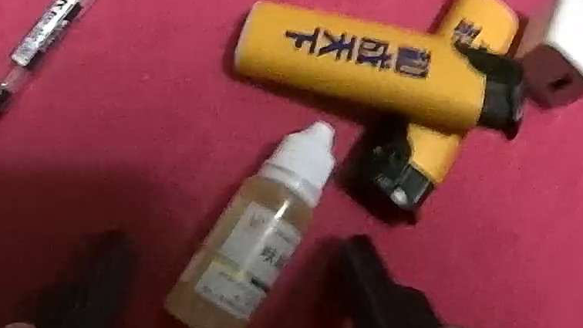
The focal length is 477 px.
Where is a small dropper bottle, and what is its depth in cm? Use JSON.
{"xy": [255, 245], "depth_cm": 10.8}
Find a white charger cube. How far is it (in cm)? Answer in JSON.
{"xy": [564, 49], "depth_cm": 11.8}
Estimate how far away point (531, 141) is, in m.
0.138
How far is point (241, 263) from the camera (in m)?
0.106
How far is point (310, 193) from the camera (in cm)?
11.6
